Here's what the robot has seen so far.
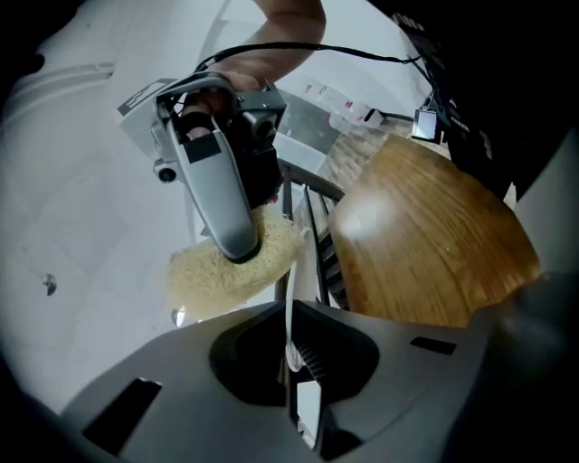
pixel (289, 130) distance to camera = 281.7 cm
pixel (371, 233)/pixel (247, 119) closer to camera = pixel (247, 119)
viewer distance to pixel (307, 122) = 266.2 cm
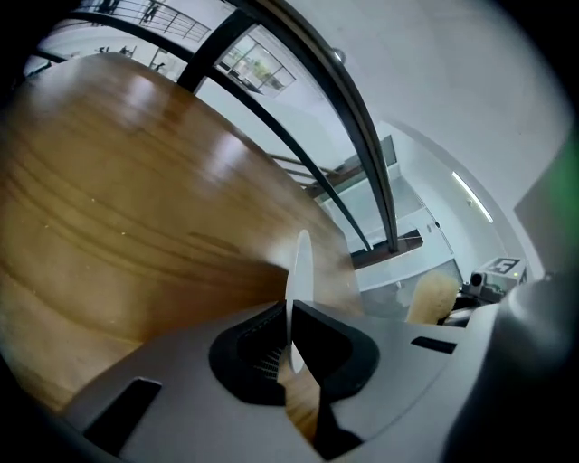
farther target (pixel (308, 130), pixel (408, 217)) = pixel (408, 217)
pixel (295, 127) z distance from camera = 150.2 cm
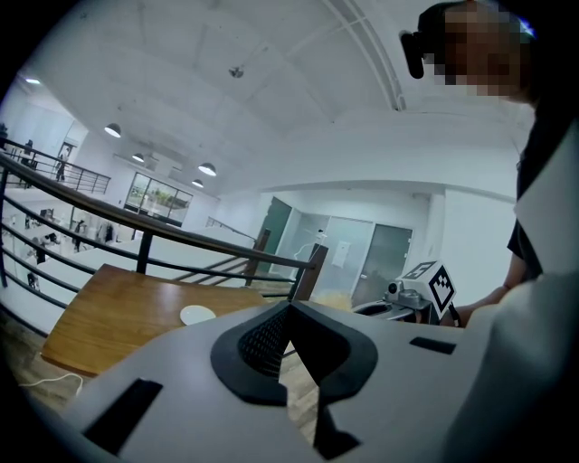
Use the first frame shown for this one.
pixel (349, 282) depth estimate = 54.8 cm
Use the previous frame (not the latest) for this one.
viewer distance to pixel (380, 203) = 59.5 cm
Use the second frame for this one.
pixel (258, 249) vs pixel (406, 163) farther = pixel (406, 163)
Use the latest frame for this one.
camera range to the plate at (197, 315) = 50.1 cm
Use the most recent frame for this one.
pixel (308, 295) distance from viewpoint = 181.1 cm
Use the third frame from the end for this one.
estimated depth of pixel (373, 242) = 49.7 cm
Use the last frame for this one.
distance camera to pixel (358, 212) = 351.9 cm
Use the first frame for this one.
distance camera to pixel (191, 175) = 7.5 cm
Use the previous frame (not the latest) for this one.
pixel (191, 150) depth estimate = 15.2 cm
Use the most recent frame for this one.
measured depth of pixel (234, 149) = 394.6 cm
